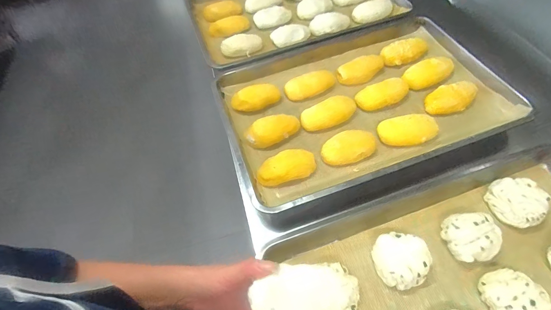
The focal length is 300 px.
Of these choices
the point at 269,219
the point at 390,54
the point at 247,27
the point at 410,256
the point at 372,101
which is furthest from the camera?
the point at 247,27

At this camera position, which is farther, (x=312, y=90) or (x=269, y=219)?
(x=312, y=90)

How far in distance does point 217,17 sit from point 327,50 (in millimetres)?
424

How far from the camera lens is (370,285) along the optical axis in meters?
0.492

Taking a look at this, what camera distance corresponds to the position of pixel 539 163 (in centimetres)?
57.3

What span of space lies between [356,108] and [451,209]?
0.954ft

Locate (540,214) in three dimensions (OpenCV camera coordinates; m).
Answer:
(0.439, 0.099, 0.500)

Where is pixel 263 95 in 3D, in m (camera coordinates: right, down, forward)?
(-0.031, -0.148, 0.746)

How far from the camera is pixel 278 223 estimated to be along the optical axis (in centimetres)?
61.2

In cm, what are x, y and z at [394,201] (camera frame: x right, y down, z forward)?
(21.1, 8.2, 53.6)

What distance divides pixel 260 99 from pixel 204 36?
378 mm

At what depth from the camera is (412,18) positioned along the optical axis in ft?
2.749

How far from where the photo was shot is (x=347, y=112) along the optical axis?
693 millimetres

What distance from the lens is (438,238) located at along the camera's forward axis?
53.2 centimetres

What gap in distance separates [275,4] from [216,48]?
27.7 cm

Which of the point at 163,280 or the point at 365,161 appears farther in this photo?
the point at 365,161

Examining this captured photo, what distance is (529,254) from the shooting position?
501 millimetres

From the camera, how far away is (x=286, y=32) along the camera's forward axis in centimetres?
88.2

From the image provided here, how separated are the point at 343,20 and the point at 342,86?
0.272 m

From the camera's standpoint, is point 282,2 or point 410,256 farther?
point 282,2

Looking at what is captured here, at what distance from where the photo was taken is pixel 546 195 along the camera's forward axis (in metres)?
0.515

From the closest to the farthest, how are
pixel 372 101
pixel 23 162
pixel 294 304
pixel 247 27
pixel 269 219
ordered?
pixel 294 304 → pixel 269 219 → pixel 372 101 → pixel 247 27 → pixel 23 162

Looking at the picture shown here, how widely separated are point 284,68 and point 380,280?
1.838 ft
